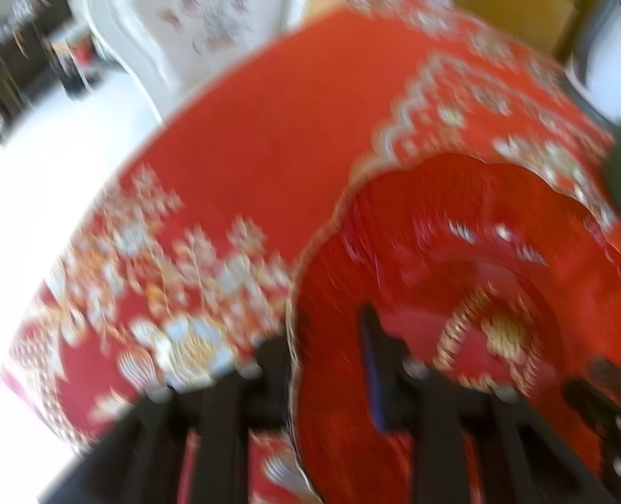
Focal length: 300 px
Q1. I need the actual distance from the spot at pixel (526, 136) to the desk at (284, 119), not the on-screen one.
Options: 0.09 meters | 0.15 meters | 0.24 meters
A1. 0.24 meters

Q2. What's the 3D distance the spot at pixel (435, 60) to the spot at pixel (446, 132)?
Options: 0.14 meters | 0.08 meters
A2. 0.14 meters

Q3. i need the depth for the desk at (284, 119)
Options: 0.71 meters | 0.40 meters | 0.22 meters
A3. 0.22 meters

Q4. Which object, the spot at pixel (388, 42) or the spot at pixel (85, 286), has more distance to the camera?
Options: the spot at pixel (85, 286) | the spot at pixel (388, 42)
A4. the spot at pixel (388, 42)

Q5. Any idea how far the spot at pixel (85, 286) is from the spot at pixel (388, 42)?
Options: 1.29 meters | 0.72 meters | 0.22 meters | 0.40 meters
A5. 0.40 meters

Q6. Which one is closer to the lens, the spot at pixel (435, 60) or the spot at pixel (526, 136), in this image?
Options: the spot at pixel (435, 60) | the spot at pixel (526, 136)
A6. the spot at pixel (526, 136)

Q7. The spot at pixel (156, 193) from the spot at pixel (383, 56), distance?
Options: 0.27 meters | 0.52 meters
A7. 0.27 meters

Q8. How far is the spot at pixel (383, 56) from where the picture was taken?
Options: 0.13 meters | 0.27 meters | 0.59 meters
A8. 0.27 meters

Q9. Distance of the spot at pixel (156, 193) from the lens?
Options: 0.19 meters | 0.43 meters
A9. 0.19 meters

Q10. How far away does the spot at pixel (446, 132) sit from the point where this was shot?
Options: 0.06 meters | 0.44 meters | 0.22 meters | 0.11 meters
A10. 0.22 meters

